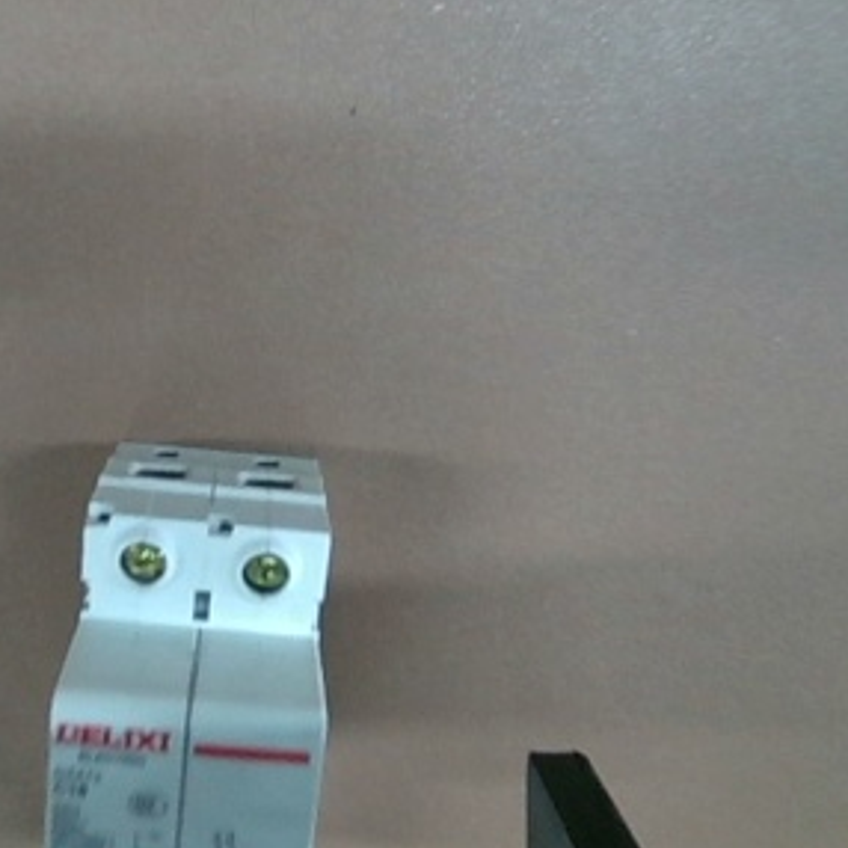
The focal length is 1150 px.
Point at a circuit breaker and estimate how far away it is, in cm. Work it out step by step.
Position in the image: (188, 724)
Edge pixels: (53, 730), (325, 751)
Span in pixels = sqrt((325 - 53)^2 + (751 - 730)^2) = 273 px
True span ≈ 3.6 cm
Depth = focal length * true span / span in pixels = 1150 * 3.6 / 273 = 15.2 cm
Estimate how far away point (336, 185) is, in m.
0.196
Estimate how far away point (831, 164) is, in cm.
19.4
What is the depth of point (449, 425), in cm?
20.5
